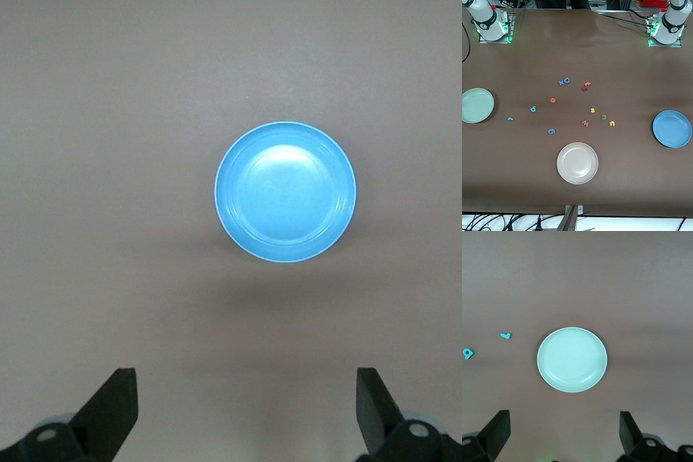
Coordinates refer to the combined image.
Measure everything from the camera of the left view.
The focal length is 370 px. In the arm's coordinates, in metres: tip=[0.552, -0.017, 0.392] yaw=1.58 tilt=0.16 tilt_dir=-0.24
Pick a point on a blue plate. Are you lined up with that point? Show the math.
Blue plate: at (286, 190)
Spot straight below the gripper: (274, 214)
Gap right in the image: about 0.017 m
Gap up in the image: about 0.035 m
Image right, in the arm's axes = (cos(yaw), sin(yaw)) = (cos(1.58), sin(1.58)) = (-0.009, 1.000)
Image up, in the arm's axes = (-sin(yaw), cos(yaw)) = (-1.000, -0.009)
Move = gap right * image right + gap up * image up = 0.017 * (-0.009, 1.000) + 0.035 * (-1.000, -0.009) = (-0.035, 0.017) m
Goal = tip + move = (0.552, -0.017) + (-0.035, 0.017) = (0.517, 0.000) m
Length of the move = sqrt((-0.035)^2 + 0.017^2) = 0.039 m
Lined up (within 0.02 m)? 0.039 >= 0.02, so no
